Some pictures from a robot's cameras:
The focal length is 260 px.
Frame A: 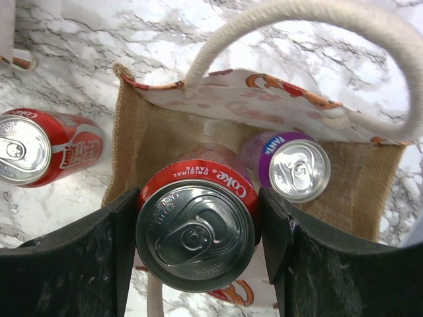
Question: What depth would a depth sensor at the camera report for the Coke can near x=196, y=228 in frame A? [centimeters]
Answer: 11

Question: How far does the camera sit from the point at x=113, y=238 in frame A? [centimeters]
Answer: 10

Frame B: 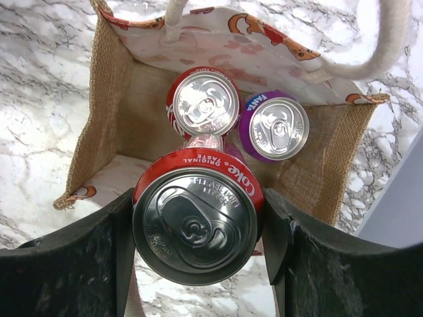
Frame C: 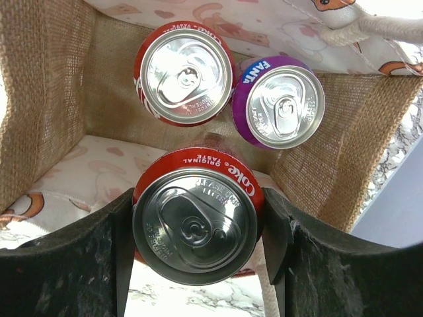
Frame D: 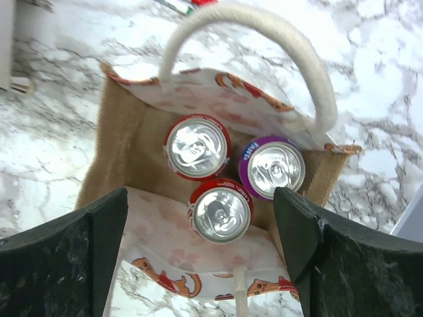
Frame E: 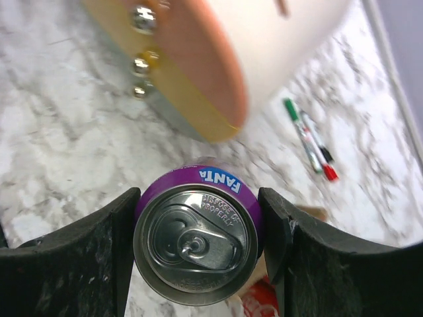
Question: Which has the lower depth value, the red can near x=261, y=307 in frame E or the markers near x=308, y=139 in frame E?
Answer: red can

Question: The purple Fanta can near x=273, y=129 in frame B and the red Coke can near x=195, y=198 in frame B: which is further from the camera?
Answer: purple Fanta can

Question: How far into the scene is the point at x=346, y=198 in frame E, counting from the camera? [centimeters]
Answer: 47

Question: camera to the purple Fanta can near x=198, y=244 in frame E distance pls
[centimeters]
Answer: 11

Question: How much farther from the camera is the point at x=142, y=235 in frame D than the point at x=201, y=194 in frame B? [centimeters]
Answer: 14

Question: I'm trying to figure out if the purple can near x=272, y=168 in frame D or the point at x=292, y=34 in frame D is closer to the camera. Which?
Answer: point at x=292, y=34 in frame D

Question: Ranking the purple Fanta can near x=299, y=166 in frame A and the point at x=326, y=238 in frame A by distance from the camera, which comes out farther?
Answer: purple Fanta can near x=299, y=166 in frame A

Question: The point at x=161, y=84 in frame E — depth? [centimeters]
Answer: 28

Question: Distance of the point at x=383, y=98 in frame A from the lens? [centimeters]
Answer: 34

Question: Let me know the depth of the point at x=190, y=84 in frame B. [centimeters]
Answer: 21

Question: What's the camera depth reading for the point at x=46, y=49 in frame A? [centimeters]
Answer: 29

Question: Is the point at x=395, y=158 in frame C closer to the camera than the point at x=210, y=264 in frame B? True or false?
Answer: False.

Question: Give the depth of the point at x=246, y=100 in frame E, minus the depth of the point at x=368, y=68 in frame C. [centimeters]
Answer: 4

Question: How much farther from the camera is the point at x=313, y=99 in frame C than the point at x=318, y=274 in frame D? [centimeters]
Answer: 8

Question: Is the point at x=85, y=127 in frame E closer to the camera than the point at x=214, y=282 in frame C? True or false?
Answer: False.

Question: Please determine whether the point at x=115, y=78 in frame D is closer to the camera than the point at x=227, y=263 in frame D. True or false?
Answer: True.

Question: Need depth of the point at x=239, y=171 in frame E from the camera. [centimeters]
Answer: 42

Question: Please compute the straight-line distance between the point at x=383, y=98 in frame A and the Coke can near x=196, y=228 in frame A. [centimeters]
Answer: 34

